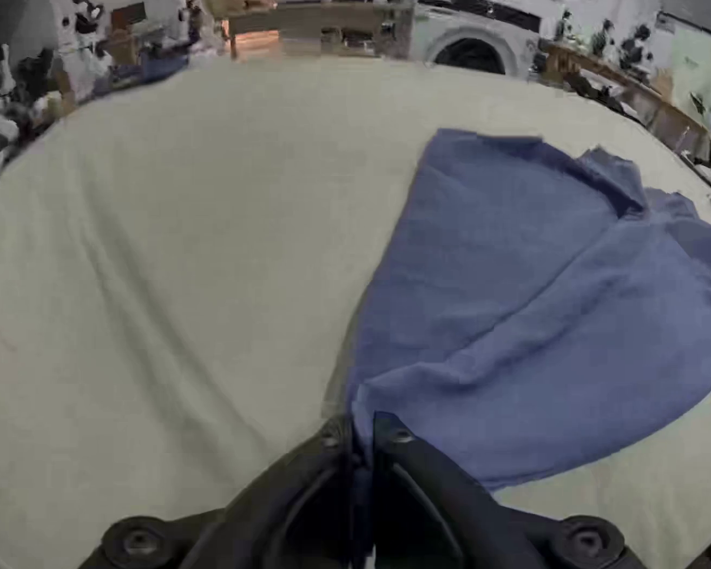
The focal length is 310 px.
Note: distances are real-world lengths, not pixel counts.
[request] The spot at [333, 151] from the spot at [300, 142], distance?
[reply] Looks like 0.044 meters.
[request] distance from the spot at [388, 182] to the spot at [389, 162]?
[reply] approx 0.040 meters
[request] Estimate the true distance between the spot at [427, 242] and the spot at [597, 437].
[reply] approx 0.180 meters
[request] How big is the depth gap between the spot at [333, 151] and the spot at [597, 437]?
[reply] 0.179 meters farther.
[request] In terms of distance to the camera, which is greater: the spot at [427, 242] or the spot at [389, 162]?
[reply] The spot at [389, 162] is further.
